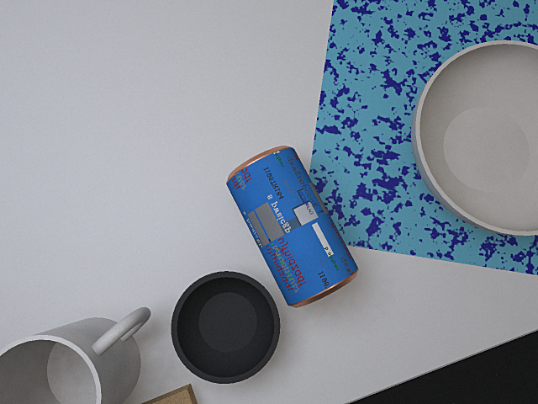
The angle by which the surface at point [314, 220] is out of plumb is 63 deg.
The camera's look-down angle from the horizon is 81 deg.
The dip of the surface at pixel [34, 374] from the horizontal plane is 90 deg.
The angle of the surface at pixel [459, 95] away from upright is 62 deg.
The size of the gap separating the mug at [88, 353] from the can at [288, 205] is 10 centimetres.
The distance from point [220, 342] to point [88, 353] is 12 centimetres.
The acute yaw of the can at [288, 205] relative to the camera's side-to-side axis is 63 deg.
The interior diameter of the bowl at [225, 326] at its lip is 8 centimetres.
